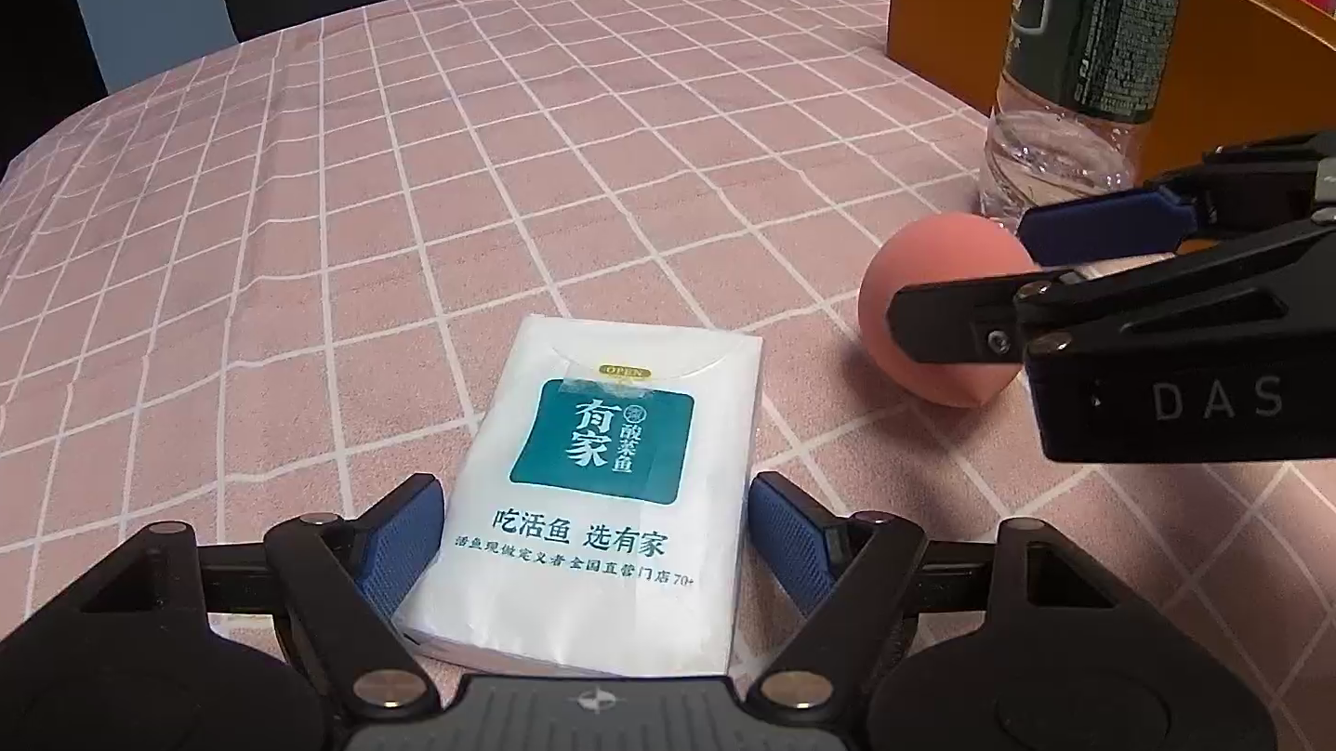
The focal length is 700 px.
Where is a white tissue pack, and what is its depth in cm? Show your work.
Pixel: (604, 501)
Endpoints: (455, 485), (744, 516)
Span in pixels = sqrt((744 - 455)^2 + (516 - 485)^2) = 291 px
Real span: about 6.2 cm
Depth = focal length * real span / span in pixels = 700 * 6.2 / 291 = 14.9 cm
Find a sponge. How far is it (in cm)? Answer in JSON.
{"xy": [903, 262], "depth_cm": 15.6}
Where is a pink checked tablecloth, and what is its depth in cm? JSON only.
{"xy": [405, 185], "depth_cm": 29.8}
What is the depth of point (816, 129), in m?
0.31
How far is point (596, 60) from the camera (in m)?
0.39
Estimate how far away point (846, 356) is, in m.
0.20
